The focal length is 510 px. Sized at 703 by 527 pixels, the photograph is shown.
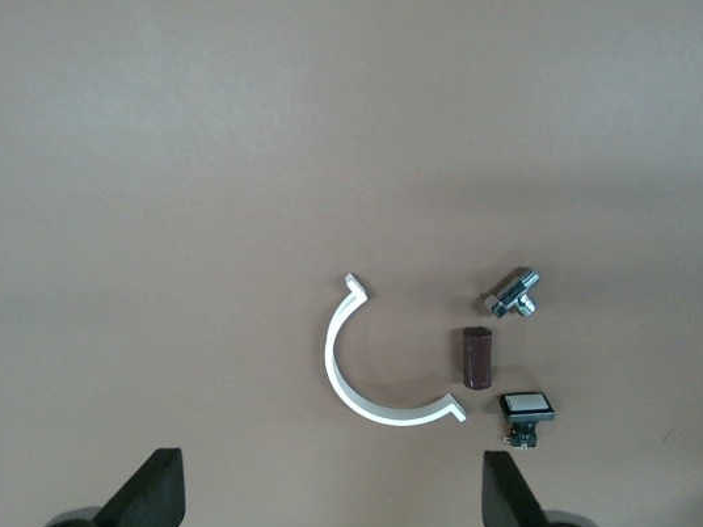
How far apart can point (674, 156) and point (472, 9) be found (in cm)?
24.3

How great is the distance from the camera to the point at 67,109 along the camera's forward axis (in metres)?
0.490

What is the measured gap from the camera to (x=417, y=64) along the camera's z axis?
47.6 cm

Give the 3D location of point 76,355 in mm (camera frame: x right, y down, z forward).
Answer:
(-296, 100, 549)

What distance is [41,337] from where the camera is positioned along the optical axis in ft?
1.785

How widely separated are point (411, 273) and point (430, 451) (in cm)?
21.3

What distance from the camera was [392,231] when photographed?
513 millimetres

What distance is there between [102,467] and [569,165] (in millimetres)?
607

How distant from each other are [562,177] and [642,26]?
14.8 cm

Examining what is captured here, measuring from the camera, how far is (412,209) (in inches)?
19.97

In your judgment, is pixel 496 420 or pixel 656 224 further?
pixel 496 420

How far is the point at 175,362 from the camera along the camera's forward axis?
0.549 m

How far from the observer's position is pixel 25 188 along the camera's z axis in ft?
1.665

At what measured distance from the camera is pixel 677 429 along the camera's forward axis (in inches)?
22.09

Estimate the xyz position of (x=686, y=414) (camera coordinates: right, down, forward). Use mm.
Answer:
(382, 173, 557)

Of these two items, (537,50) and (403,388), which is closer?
(537,50)

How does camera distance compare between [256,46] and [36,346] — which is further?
[36,346]
